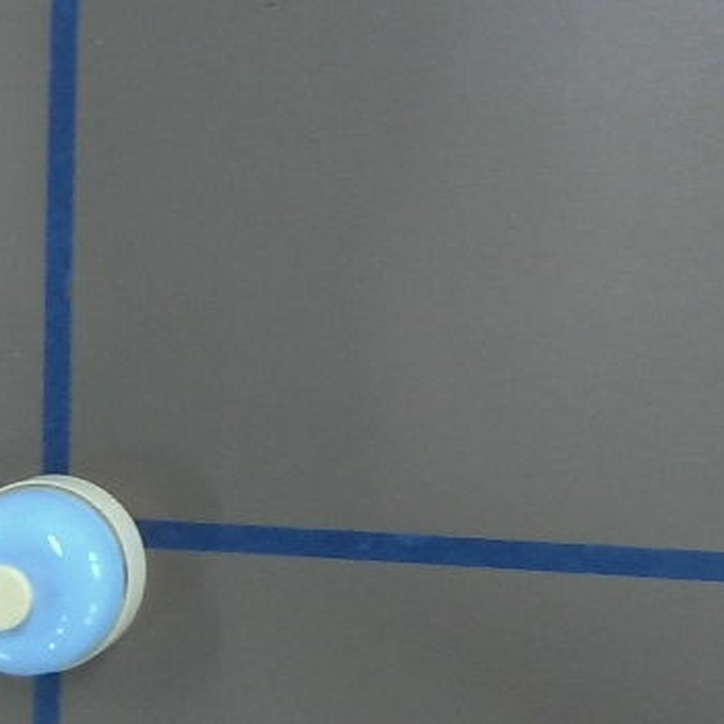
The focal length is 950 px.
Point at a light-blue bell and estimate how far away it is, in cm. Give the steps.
Pixel: (42, 567)
Endpoints: (10, 487), (70, 667)
Size in the image = sqrt((70 - 10)**2 + (667 - 487)**2) = 190 px
Real size ~ 6.1 cm
Distance = focal length * real size / size in the image = 950 * 6.1 / 190 = 30.5 cm
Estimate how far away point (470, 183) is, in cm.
32.5
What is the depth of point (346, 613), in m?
0.33
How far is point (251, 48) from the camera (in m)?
0.33
